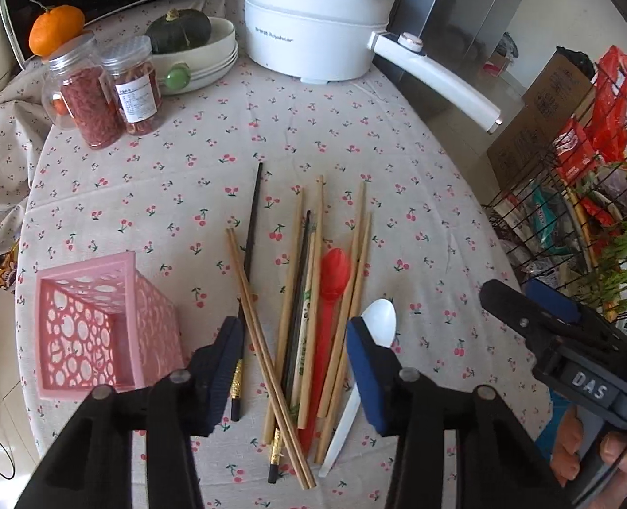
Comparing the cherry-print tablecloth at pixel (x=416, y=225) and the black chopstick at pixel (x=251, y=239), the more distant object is the cherry-print tablecloth.
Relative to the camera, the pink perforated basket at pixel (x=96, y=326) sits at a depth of 15.6cm.
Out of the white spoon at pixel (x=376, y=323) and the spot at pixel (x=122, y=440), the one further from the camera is the white spoon at pixel (x=376, y=323).
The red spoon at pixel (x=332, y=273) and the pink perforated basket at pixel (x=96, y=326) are 20.3cm apart.
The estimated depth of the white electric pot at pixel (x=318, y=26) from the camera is 25.7cm.
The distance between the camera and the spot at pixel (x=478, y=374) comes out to 22.4cm.
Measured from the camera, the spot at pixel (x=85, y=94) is 17.3cm away.
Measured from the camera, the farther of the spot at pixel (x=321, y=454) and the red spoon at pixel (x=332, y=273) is the red spoon at pixel (x=332, y=273).
